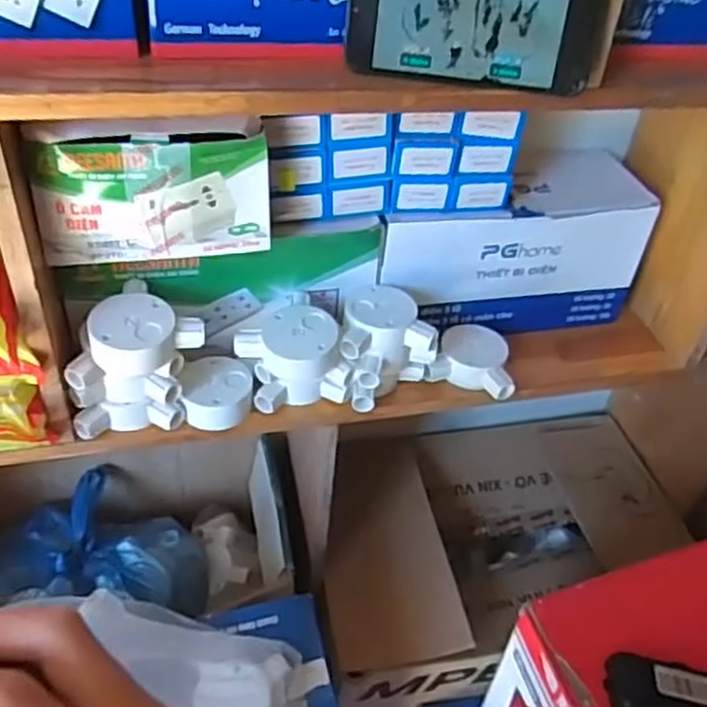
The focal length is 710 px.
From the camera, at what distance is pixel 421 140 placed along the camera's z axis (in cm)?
59.5

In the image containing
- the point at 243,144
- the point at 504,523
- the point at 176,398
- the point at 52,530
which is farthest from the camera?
the point at 504,523

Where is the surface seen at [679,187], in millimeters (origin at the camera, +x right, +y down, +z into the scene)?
(335, -171, 721)

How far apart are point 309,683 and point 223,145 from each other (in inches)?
18.73

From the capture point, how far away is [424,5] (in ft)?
1.516

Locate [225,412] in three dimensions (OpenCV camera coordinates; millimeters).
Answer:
(-111, 51, 621)

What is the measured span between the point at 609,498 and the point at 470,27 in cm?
68.1

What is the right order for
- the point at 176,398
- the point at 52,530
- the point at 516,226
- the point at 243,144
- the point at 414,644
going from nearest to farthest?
1. the point at 243,144
2. the point at 176,398
3. the point at 516,226
4. the point at 414,644
5. the point at 52,530

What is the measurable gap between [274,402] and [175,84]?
28.2 centimetres

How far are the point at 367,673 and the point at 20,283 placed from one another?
537mm

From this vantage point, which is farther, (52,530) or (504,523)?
(504,523)

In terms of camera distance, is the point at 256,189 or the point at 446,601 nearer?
the point at 256,189

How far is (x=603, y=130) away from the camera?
816 mm

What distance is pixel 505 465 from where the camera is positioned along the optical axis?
3.360 feet

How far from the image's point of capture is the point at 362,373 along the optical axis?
633 mm

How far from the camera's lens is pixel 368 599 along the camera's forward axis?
81.1cm

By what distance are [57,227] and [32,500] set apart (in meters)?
0.508

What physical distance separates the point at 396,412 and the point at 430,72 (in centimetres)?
31.1

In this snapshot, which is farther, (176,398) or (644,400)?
(644,400)

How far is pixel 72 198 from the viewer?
505 millimetres

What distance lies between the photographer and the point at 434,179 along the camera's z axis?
24.49 inches

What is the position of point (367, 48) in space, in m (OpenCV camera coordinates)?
(0.009, -0.209, 0.476)

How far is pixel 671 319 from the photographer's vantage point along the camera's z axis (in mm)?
752
